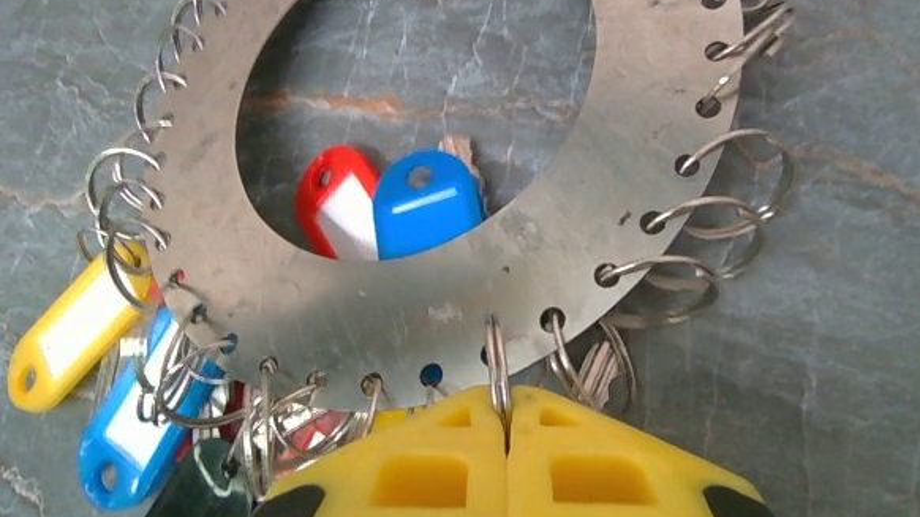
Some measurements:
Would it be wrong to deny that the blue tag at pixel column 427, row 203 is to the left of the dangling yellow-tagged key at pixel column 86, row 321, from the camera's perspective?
No.

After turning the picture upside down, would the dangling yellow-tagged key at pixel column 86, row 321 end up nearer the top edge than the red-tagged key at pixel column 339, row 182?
Yes.

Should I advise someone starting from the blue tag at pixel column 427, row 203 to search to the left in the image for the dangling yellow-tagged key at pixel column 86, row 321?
Yes.

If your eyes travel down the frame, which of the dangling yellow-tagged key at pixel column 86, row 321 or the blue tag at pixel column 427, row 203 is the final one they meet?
The dangling yellow-tagged key.

